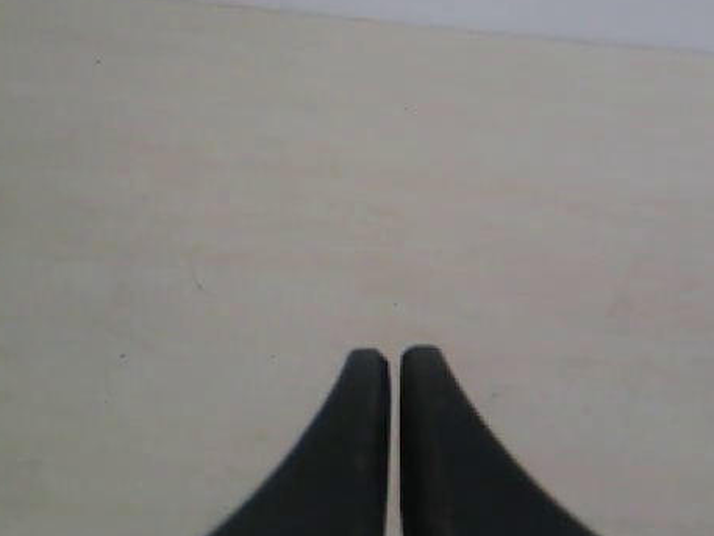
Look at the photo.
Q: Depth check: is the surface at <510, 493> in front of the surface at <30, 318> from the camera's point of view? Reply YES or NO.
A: YES
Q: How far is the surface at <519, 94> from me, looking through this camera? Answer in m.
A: 0.566 meters
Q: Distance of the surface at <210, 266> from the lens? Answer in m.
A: 0.401 meters
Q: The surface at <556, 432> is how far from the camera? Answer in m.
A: 0.332 meters
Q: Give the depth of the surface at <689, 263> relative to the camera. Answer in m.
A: 0.420 meters
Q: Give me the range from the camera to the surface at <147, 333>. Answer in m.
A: 0.363 meters
